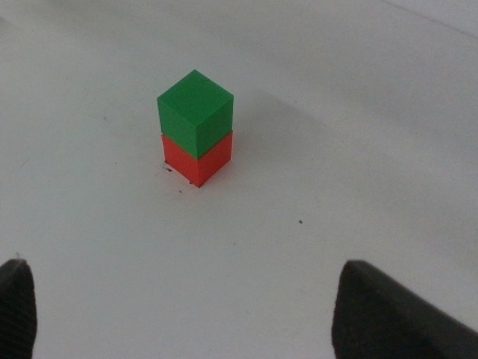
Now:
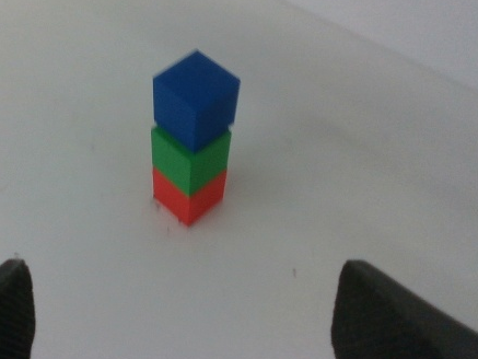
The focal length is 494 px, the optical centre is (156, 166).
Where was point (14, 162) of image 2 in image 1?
[33, 137]
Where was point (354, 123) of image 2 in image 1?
[357, 77]
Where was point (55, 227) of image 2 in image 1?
[75, 195]
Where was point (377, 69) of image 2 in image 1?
[379, 22]
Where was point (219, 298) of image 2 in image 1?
[230, 250]
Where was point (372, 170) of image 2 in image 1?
[375, 122]
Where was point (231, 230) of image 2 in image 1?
[239, 188]
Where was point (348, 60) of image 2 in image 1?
[350, 15]
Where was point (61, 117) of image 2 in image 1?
[74, 92]
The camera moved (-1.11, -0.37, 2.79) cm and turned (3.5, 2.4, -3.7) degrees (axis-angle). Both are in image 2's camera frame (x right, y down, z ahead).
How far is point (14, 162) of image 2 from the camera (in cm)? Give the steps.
Match in image 1: (33, 137)
Lens distortion: small
With the camera's turn undone = (33, 137) rotated by (-3.5, -2.4, 3.7) degrees = (12, 158)
Shift in y = 158 - 162 = -4 px, too small to triangulate
Estimated depth ~ 52.3 cm
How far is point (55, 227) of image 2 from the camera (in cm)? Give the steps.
Match in image 1: (75, 195)
Lens distortion: small
With the camera's turn undone = (75, 195) rotated by (-3.5, -2.4, 3.7) degrees = (50, 220)
Shift in y = 220 - 227 = -7 px, too small to triangulate
Estimated depth ~ 47.6 cm
